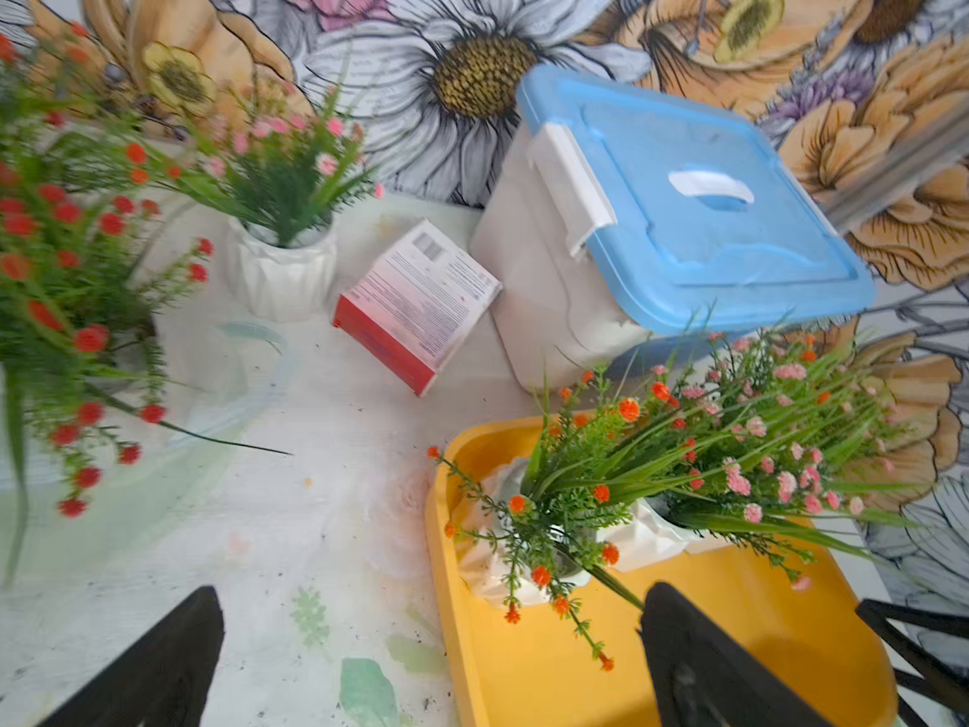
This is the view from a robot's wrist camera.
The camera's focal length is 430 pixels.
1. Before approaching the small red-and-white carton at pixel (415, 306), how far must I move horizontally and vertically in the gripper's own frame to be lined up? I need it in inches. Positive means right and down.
[-0.8, 1.4]
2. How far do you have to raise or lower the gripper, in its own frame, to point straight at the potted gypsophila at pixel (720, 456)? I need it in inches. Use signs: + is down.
3.0
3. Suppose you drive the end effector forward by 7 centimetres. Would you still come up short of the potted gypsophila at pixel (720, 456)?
yes
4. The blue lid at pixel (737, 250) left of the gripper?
no
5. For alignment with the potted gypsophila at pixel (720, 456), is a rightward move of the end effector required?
yes
